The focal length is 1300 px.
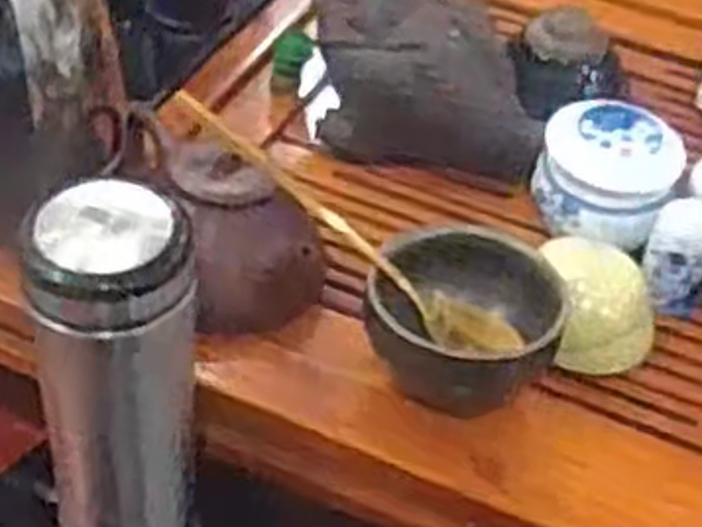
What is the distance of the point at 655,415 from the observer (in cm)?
56.8

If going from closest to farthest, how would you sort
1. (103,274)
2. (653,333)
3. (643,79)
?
(103,274) → (653,333) → (643,79)

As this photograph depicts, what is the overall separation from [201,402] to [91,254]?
108mm

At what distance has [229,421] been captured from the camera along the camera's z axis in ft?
1.829

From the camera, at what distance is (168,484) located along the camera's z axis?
546 millimetres

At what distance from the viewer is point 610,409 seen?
564 millimetres

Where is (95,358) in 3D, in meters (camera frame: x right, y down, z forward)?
(-0.097, 0.036, 0.495)

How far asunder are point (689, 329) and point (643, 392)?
0.158ft

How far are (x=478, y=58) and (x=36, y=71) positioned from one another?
21.8 cm

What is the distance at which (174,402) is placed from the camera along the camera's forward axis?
1.701 feet

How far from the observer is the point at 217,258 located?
56.7 cm

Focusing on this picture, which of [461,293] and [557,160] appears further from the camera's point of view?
[557,160]

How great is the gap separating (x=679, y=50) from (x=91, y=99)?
35.4 cm

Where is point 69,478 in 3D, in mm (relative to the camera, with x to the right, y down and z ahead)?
(-116, 89, 542)

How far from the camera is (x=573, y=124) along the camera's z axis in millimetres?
617

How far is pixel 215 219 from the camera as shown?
1.851ft

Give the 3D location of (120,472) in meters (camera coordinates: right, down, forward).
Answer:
(-0.094, 0.086, 0.536)

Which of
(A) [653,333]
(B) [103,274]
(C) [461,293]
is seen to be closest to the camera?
(B) [103,274]

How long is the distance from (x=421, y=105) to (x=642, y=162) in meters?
0.112

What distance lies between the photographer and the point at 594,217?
61.1 cm

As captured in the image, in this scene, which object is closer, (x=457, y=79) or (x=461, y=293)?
(x=461, y=293)
